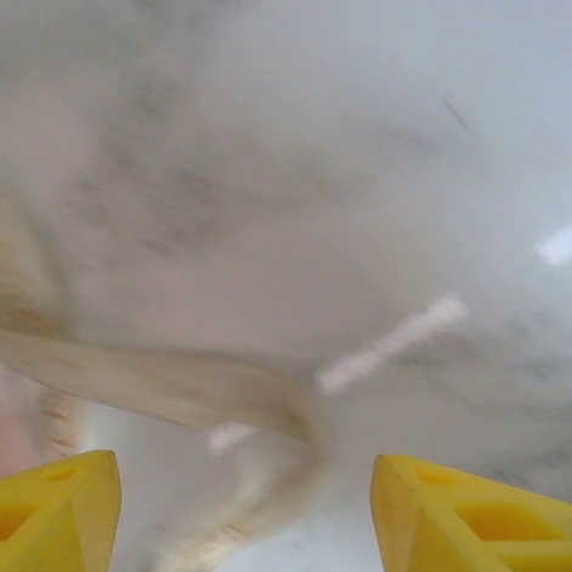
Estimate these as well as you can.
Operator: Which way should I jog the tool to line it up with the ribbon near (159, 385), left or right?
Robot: Left.
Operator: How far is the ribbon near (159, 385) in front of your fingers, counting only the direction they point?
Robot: Roughly 2.3 inches.
